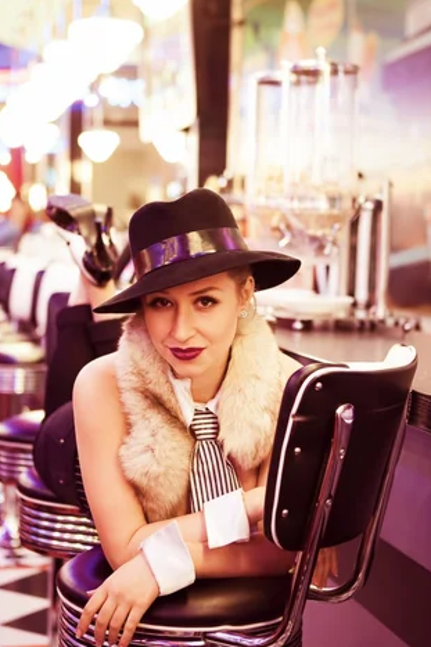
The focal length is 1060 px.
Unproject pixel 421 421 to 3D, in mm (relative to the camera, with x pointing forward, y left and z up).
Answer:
(1961, -381, -181)

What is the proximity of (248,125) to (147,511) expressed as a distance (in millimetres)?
2109

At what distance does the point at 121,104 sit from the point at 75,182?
73.2 inches

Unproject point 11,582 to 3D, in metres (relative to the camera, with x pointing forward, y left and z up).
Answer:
(4.52, 0.87, -1.11)

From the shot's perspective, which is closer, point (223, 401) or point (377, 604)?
point (223, 401)

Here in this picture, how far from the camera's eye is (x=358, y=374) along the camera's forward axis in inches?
59.9

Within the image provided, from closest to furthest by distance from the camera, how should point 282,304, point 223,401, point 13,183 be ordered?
point 223,401, point 282,304, point 13,183

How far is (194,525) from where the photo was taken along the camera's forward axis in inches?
70.8

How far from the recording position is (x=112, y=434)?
1.89 m

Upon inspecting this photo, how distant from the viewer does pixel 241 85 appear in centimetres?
737

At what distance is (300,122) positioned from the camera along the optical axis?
3.87m

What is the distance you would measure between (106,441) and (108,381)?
4.5 inches

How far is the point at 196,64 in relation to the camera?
7246mm

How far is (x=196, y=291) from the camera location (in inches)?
73.1

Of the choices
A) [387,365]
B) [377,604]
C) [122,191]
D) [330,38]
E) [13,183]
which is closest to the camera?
[387,365]

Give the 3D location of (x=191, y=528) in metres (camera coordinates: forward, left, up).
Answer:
(1.80, 0.04, -0.35)

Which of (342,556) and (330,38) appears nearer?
(342,556)

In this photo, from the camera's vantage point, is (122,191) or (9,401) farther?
(122,191)

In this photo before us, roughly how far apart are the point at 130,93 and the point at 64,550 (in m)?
13.3

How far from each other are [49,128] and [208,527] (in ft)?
29.1

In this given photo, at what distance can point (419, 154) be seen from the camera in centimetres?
477

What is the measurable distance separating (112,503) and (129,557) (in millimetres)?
99

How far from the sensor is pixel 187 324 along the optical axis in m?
1.86
